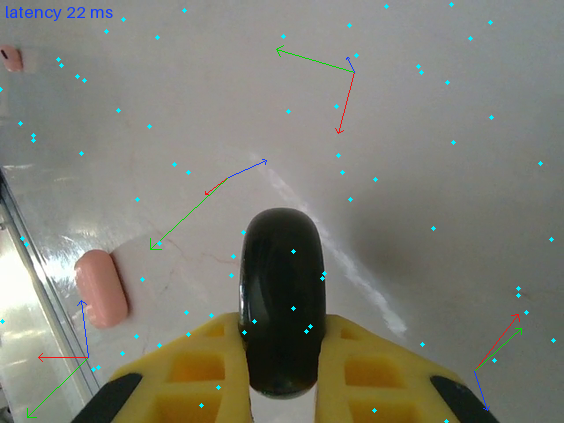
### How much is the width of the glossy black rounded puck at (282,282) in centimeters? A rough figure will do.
Roughly 2 cm.

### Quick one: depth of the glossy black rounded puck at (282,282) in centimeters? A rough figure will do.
Roughly 8 cm.

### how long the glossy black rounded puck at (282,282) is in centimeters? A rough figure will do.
Roughly 4 cm.

